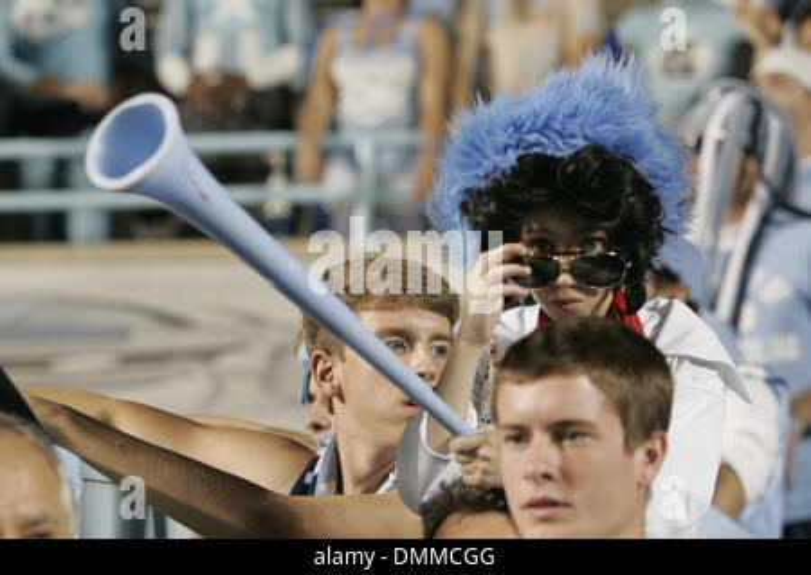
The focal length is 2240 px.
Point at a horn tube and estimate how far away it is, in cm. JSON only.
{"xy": [218, 217], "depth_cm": 235.9}
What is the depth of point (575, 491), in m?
2.54
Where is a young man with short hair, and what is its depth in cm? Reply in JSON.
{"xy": [280, 455], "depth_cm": 294.1}
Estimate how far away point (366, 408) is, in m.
2.78
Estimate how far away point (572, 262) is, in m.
2.65
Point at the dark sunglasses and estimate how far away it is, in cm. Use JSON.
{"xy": [577, 269], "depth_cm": 264.8}
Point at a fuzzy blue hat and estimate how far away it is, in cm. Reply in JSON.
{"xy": [561, 134], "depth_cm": 268.9}
